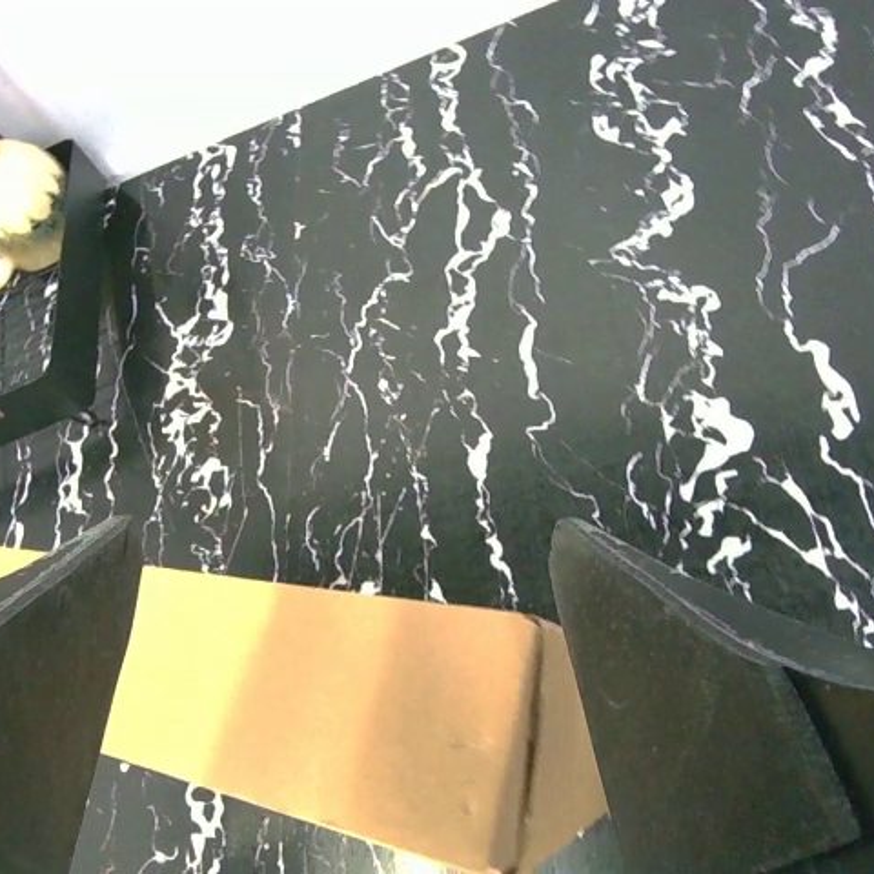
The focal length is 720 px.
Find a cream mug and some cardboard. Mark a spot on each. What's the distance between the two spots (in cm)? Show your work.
Cream mug: pixel (10, 182), depth ~ 58.7 cm
Cardboard: pixel (414, 727), depth ~ 17.3 cm
Gap in the image plane ~ 41.3 cm
Depth gap = 58.7 - 17.3 = 41.4 cm
Total distance = sqrt(gap in the image plane**2 + depth gap**2) = sqrt(41.3**2 + 41.4**2) = 58.5 cm
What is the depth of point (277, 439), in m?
0.478
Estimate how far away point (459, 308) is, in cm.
45.3
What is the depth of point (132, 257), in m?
0.621
